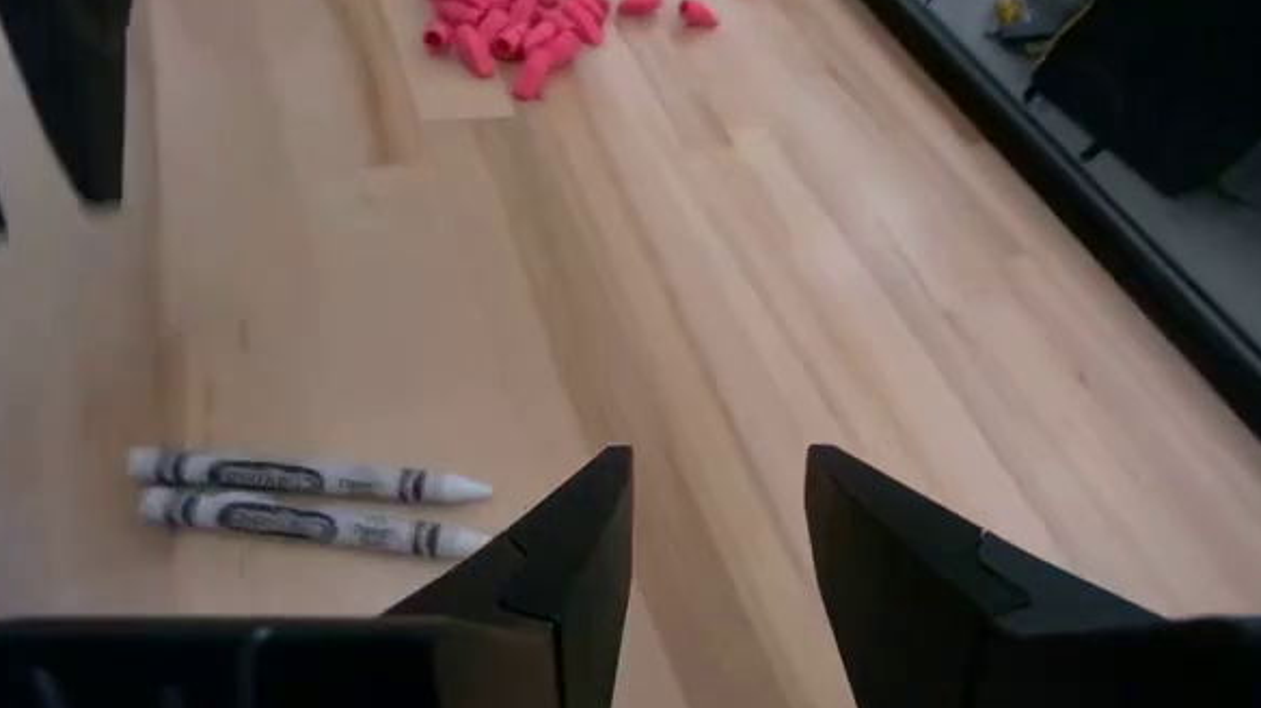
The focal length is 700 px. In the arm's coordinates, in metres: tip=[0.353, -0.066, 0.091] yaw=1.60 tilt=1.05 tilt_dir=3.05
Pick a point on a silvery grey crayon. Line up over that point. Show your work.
Silvery grey crayon: pixel (158, 465)
Going straight down, the gripper lands at: (623, 648)
Gap right in the picture ~ -0.127 m
Gap up in the picture ~ 0.035 m
Picture right, in the arm's axes = (cos(yaw), sin(yaw)) = (cos(1.60), sin(1.60)) = (-0.029, 1.000)
Picture up, in the arm's axes = (-sin(yaw), cos(yaw)) = (-1.000, -0.029)
Move = gap right * picture right + gap up * picture up = -0.127 * (-0.029, 1.000) + 0.035 * (-1.000, -0.029) = (-0.031, -0.128) m
New position = tip + move = (0.353, -0.066) + (-0.031, -0.128) = (0.322, -0.194) m
Length of the move = sqrt((-0.031)**2 + (-0.128)**2) = 0.132 m
Lined up already (within 0.02 m)? 0.132 >= 0.02, so no
